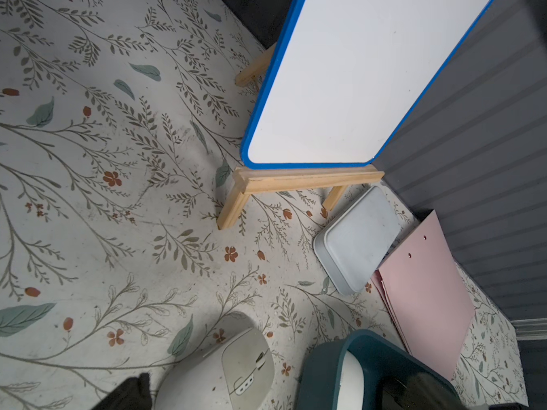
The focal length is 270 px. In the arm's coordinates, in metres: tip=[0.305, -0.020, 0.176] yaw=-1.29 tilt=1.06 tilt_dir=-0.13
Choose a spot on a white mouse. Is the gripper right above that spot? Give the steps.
White mouse: at (214, 390)
Spot straight below the gripper: (153, 383)
Gap right in the picture ≈ 0.035 m
Gap up in the picture ≈ -0.004 m
Picture right, in the arm's axes = (cos(yaw), sin(yaw)) = (cos(-1.29), sin(-1.29)) = (0.277, -0.961)
Picture up, in the arm's axes = (-sin(yaw), cos(yaw)) = (0.961, 0.277)
Move = gap right × picture right + gap up × picture up = 0.035 × (0.277, -0.961) + (-0.004) × (0.961, 0.277) = (0.006, -0.035) m
New position = tip + move = (0.305, -0.020) + (0.006, -0.035) = (0.311, -0.055) m
Distance to move = √(0.006² + (-0.035)²) = 0.036 m
Lined up (within 0.02 m)? 0.036 ≥ 0.02, so no
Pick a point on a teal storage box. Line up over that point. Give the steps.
Teal storage box: at (383, 359)
Spot straight below the gripper: (153, 383)
Gap right in the picture ≈ 0.263 m
Gap up in the picture ≈ 0.023 m
Picture right, in the arm's axes = (cos(yaw), sin(yaw)) = (cos(-1.29), sin(-1.29)) = (0.277, -0.961)
Picture up, in the arm's axes = (-sin(yaw), cos(yaw)) = (0.961, 0.277)
Move = gap right × picture right + gap up × picture up = 0.263 × (0.277, -0.961) + 0.023 × (0.961, 0.277) = (0.095, -0.246) m
New position = tip + move = (0.305, -0.020) + (0.095, -0.246) = (0.400, -0.266) m
Distance to move = √(0.095² + (-0.246)²) = 0.264 m
Lined up already (within 0.02 m)? 0.264 ≥ 0.02, so no
